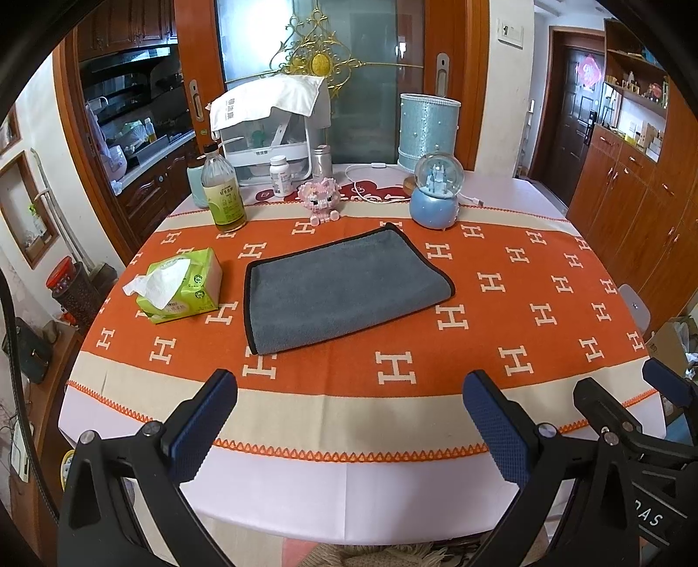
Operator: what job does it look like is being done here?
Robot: probably folding or spreading a cloth
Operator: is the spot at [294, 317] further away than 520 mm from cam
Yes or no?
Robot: No
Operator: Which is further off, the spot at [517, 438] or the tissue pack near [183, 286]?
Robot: The tissue pack near [183, 286]
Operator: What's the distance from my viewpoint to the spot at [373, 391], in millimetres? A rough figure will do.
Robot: 302 mm
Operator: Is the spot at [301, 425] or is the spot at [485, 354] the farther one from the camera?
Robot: The spot at [485, 354]
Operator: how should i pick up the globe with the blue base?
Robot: grip it gently but firmly by the base and keep it upright, since the clear dome could break.
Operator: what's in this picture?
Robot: two dark grippers reach toward a table with an orange patterned cloth, where a gray towel lies flat among a tissue pack, a bottle, a snow globe and a few other items.
